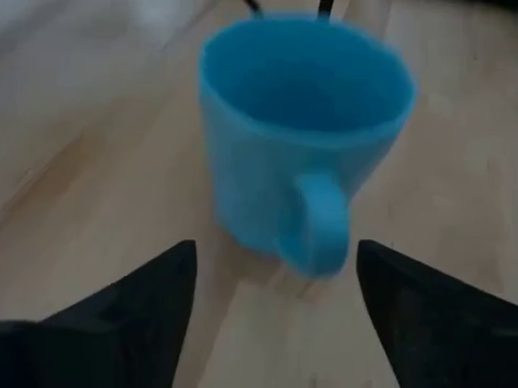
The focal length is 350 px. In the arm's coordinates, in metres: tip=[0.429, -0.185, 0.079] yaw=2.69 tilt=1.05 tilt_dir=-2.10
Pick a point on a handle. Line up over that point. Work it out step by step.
Handle: at (314, 244)
Going straight down, the gripper lands at: (249, 341)
Gap right in the picture ≈ 0.012 m
Gap up in the picture ≈ 0.009 m
Picture right, in the arm's axes = (cos(yaw), sin(yaw)) = (cos(2.69), sin(2.69)) = (-0.900, 0.436)
Picture up, in the arm's axes = (-sin(yaw), cos(yaw)) = (-0.436, -0.900)
Move = gap right × picture right + gap up × picture up = 0.012 × (-0.900, 0.436) + 0.009 × (-0.436, -0.900) = (-0.015, -0.003) m
Target = tip + move = (0.429, -0.185) + (-0.015, -0.003) = (0.414, -0.188) m
Length of the move = √((-0.015)² + (-0.003)²) = 0.015 m
Lined up already (within 0.02 m)? 0.015 < 0.02, so yes
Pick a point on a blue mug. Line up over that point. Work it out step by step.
Blue mug: at (309, 91)
Going straight down, the gripper lands at: (249, 341)
Gap right in the picture ≈ 0.021 m
Gap up in the picture ≈ 0.107 m
Picture right, in the arm's axes = (cos(yaw), sin(yaw)) = (cos(2.69), sin(2.69)) = (-0.900, 0.436)
Picture up, in the arm's axes = (-sin(yaw), cos(yaw)) = (-0.436, -0.900)
Move = gap right × picture right + gap up × picture up = 0.021 × (-0.900, 0.436) + 0.107 × (-0.436, -0.900) = (-0.066, -0.087) m
Target = tip + move = (0.429, -0.185) + (-0.066, -0.087) = (0.363, -0.272) m
Length of the move = √((-0.066)² + (-0.087)²) = 0.109 m
Lined up already (within 0.02 m)? 0.109 ≥ 0.02, so no
